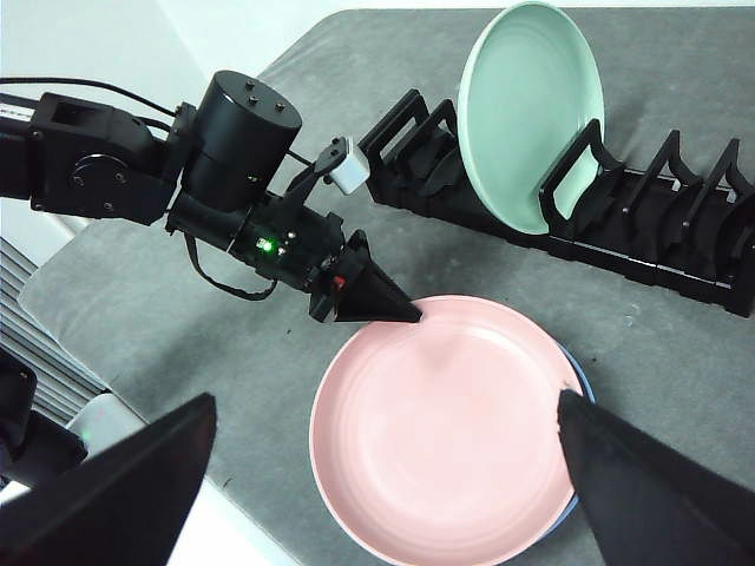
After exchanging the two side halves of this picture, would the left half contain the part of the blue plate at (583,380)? Yes.
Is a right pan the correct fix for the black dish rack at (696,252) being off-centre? Yes.
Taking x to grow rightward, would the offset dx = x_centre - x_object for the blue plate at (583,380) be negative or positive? Negative.
